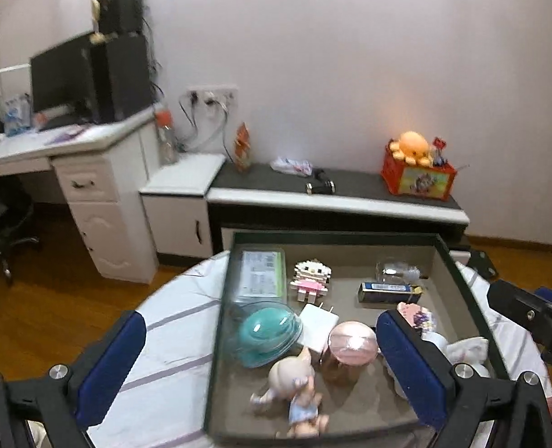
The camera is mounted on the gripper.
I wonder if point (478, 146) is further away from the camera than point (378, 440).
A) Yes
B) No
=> A) Yes
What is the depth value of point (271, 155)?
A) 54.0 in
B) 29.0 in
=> A) 54.0 in
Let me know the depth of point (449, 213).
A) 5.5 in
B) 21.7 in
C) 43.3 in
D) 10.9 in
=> C) 43.3 in
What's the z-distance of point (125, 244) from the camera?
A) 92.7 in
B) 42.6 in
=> B) 42.6 in
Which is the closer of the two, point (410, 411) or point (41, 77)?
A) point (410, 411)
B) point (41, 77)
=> A) point (410, 411)
